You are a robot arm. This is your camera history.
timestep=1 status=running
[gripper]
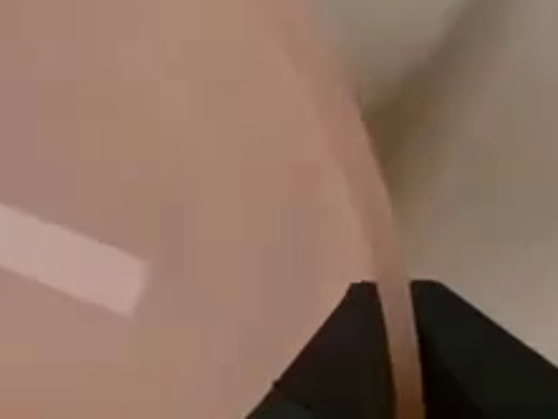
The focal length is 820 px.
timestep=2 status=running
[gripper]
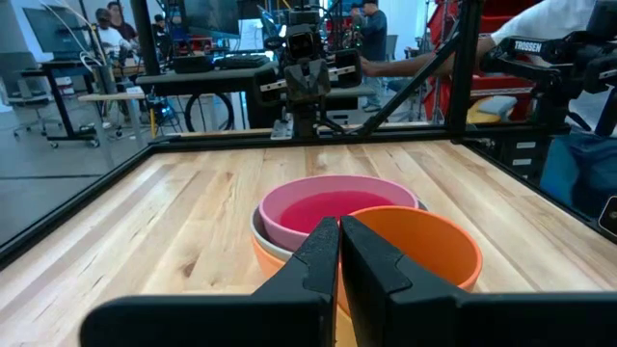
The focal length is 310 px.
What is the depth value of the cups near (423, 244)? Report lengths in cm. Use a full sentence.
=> The picture puts the cups near (423, 244) at a depth of 19cm.
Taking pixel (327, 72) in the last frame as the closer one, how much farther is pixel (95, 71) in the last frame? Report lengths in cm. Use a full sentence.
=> Seen from the camera, pixel (95, 71) in the last frame lies further off than pixel (327, 72) in the last frame by about 206cm.
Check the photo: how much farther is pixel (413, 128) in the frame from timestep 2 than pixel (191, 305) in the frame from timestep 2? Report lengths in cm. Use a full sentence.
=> Taking pixel (191, 305) in the frame from timestep 2 as the reference, pixel (413, 128) in the frame from timestep 2 is farther away by 76cm.
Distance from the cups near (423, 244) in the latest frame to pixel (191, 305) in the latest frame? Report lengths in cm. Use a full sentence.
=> The real-world distance between pixel (191, 305) in the latest frame and the cups near (423, 244) in the latest frame is approximately 18cm.
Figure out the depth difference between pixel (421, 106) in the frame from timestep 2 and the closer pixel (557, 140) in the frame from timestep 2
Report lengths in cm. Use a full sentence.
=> The difference in camera distance, pixel (421, 106) in the frame from timestep 2 minus pixel (557, 140) in the frame from timestep 2, is 250cm.
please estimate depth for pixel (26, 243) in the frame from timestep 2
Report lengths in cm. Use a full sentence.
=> Pixel (26, 243) in the frame from timestep 2 appears at a camera distance of 40cm.
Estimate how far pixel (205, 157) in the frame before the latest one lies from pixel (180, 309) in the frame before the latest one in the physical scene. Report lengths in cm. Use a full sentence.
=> The vector from pixel (180, 309) in the frame before the latest one to pixel (205, 157) in the frame before the latest one has a length of 3cm.
